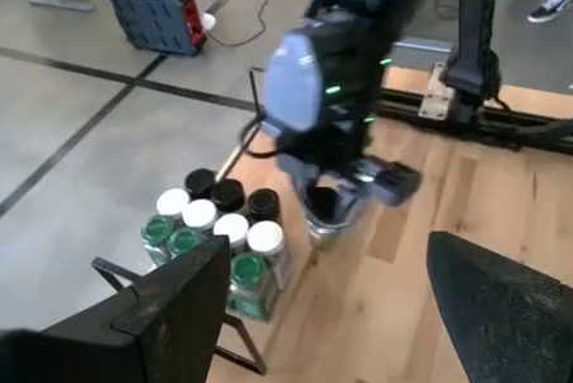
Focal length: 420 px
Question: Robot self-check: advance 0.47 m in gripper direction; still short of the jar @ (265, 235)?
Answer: No

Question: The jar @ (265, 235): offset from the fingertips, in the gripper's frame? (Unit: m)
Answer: Left: 0.038 m, then down: 0.186 m, then forward: 0.367 m

